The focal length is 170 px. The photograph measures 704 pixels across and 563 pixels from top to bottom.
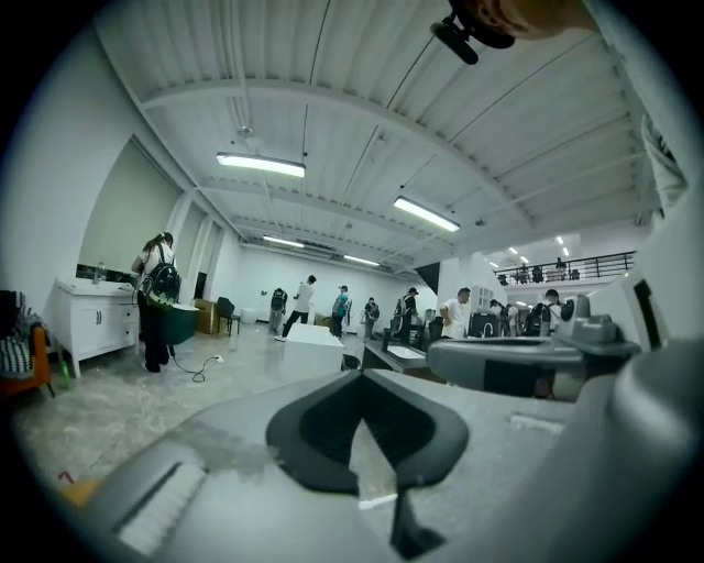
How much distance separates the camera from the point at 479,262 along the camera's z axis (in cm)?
425.8

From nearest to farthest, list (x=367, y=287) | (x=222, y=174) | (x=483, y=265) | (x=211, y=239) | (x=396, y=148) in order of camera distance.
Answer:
(x=396, y=148)
(x=222, y=174)
(x=211, y=239)
(x=483, y=265)
(x=367, y=287)

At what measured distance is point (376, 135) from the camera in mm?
1378

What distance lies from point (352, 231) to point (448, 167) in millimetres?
2701

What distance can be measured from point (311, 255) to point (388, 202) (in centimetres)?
327.9

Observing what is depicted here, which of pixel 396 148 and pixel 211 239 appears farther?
pixel 211 239

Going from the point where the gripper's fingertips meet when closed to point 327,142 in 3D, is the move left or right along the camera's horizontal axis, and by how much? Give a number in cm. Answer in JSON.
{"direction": "left", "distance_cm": 36.4}

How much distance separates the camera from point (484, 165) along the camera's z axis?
54.64 inches

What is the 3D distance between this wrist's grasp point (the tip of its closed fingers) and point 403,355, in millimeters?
1410

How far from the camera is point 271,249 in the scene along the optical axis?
191.84 inches

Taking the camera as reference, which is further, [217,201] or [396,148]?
[217,201]

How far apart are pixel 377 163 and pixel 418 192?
2.573 ft

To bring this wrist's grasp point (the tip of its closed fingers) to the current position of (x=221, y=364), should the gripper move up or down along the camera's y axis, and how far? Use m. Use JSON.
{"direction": "down", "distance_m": 1.015}

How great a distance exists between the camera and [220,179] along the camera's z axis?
220.5 centimetres

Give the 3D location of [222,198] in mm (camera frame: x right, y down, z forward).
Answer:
(-2990, -1966, 2828)

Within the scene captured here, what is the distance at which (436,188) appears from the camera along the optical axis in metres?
2.018

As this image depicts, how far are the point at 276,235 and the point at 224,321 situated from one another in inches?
105.84

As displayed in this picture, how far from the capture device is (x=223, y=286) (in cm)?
415.1

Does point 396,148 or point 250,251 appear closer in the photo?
point 396,148

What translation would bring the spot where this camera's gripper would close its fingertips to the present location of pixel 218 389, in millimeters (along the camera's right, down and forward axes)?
(-1454, 1012, 1148)

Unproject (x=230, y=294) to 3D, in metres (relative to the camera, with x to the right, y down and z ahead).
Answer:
(-4.101, 0.225, 4.595)

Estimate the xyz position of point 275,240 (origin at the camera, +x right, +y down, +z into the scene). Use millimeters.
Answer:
(-2405, -1370, 4474)

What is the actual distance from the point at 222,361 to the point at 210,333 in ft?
4.761

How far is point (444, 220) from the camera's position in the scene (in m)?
2.204

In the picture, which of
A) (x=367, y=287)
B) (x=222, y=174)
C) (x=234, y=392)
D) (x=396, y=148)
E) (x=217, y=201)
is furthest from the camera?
(x=367, y=287)

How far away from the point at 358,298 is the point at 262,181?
174.66 inches

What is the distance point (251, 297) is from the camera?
15.963 ft
